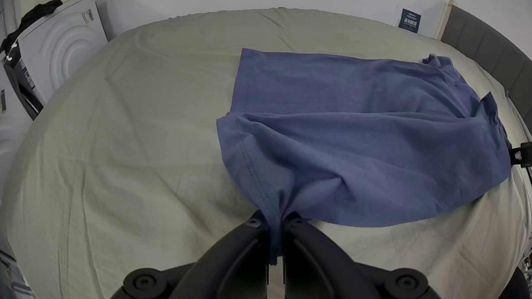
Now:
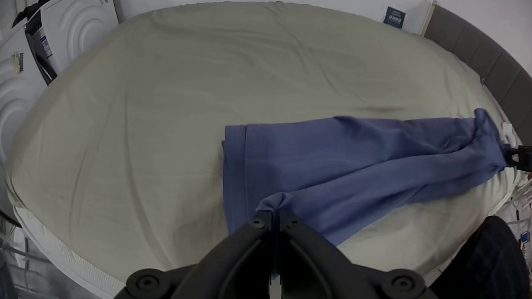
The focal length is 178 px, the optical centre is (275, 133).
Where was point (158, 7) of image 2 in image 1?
[148, 21]
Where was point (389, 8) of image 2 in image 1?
[404, 10]
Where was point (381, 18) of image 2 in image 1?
[395, 21]
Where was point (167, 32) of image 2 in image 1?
[141, 63]
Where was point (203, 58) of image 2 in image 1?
[171, 118]
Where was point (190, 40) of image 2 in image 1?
[162, 79]
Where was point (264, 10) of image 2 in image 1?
[264, 22]
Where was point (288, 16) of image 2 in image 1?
[293, 29]
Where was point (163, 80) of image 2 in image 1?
[119, 159]
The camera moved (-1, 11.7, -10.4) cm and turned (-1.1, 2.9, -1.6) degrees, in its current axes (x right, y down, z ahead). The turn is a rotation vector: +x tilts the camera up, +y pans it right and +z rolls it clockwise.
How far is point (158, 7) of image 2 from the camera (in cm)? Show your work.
In image 1: (148, 21)
Lens distortion: too large to triangulate
Depth by eye ≈ 79.0 cm
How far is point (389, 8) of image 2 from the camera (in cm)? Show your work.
In image 1: (404, 10)
Lens distortion: too large to triangulate
Depth by eye ≈ 87.2 cm
